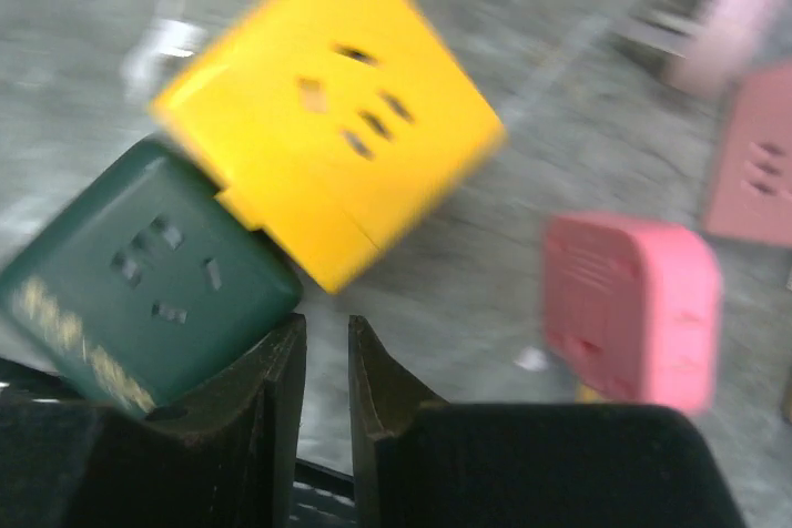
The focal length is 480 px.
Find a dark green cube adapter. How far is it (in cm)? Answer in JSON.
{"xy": [146, 288], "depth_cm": 12.1}
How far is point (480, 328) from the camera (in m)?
0.187
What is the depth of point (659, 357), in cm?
12.2
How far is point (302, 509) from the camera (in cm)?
19.5
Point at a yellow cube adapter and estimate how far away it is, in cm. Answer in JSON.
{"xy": [330, 115], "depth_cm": 10.6}
